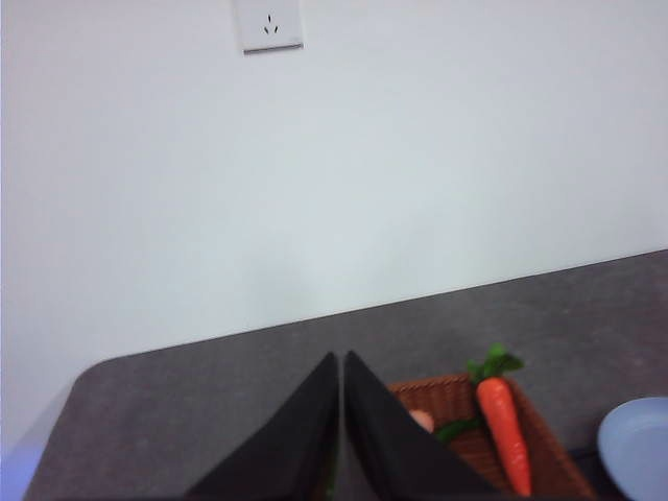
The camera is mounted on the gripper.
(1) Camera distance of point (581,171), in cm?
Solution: 87.7 cm
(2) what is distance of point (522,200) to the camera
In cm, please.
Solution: 87.3 cm
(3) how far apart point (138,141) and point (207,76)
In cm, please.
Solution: 14.1 cm
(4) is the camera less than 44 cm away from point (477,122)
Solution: No
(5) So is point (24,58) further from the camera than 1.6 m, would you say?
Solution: No
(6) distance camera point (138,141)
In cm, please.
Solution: 71.0 cm
